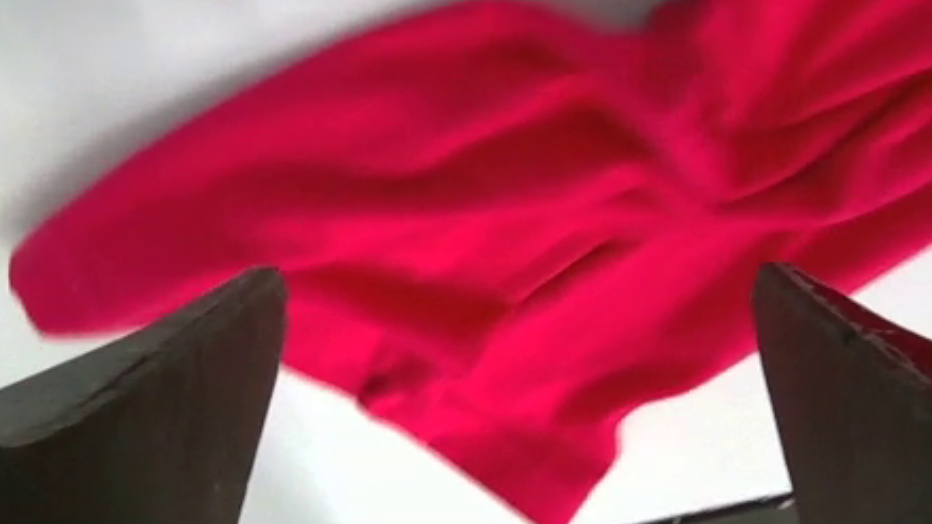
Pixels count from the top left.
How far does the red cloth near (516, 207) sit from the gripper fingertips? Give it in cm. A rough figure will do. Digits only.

6

